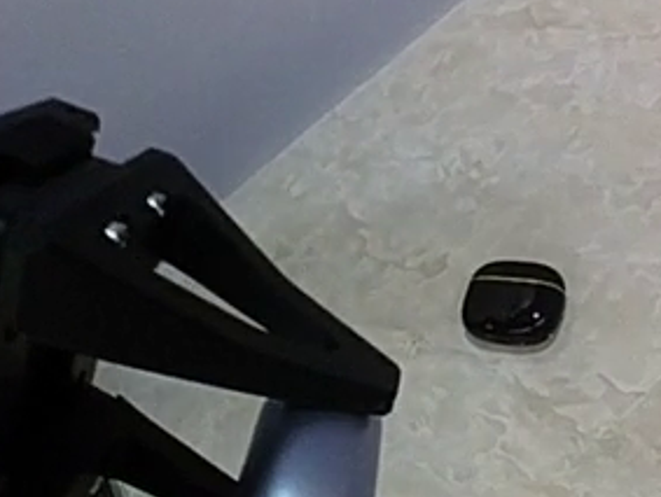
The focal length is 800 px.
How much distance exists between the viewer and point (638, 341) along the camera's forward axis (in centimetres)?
37.5

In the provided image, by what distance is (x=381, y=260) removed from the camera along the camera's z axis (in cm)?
48.4

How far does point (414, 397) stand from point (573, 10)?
0.293m

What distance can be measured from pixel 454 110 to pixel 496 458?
244 mm

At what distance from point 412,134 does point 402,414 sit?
0.202 metres

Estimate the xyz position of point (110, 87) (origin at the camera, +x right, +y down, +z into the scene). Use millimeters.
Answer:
(-156, -115, 547)

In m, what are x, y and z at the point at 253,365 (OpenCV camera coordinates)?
(-0.014, 0.021, 0.143)

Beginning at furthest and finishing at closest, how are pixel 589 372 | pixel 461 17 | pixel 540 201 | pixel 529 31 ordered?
1. pixel 461 17
2. pixel 529 31
3. pixel 540 201
4. pixel 589 372

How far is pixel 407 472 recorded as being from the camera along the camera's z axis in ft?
1.302

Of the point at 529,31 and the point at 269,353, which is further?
the point at 529,31

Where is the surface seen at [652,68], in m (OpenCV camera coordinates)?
(0.202, -0.110, 0.462)

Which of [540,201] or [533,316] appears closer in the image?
[533,316]

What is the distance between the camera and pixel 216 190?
0.635 m

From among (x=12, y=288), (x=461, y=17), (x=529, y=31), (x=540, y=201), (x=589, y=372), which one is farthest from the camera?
(x=461, y=17)

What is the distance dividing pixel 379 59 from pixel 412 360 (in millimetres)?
297

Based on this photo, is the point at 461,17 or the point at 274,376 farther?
the point at 461,17

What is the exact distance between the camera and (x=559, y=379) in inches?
15.18

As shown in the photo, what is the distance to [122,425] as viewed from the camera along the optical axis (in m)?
0.202

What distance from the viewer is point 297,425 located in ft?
0.485

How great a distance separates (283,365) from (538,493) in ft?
0.847

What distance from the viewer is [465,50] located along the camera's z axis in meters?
0.554

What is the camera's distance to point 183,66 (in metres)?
0.565

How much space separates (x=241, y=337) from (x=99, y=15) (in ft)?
1.423
